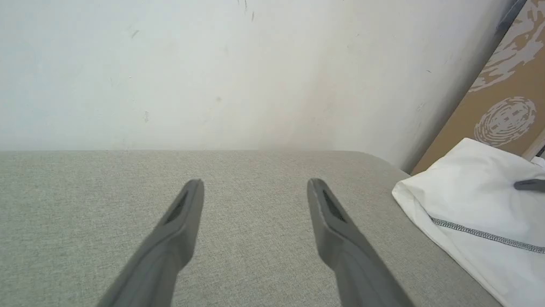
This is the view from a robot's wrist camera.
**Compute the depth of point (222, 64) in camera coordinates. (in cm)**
roughly 45.3 cm

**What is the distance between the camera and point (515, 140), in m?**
roughly 0.755 m

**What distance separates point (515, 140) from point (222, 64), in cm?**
roughly 85.2 cm

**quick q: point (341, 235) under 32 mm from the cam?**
nope

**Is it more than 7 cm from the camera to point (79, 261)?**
yep

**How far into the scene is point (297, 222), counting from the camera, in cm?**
roughly 28.2 cm

